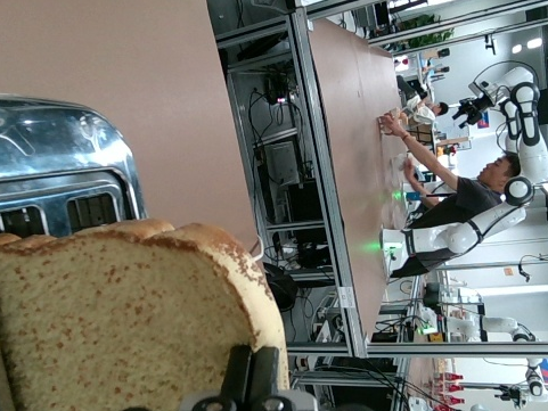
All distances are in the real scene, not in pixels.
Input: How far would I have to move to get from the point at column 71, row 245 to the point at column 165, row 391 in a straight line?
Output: The 3D distance between the point at column 71, row 245 and the point at column 165, row 391 comes to 6.9cm.
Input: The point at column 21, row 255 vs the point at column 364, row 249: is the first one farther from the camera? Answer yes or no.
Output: no
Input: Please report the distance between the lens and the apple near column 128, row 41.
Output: I can't find the apple in this picture.
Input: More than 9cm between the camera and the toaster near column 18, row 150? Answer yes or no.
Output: yes
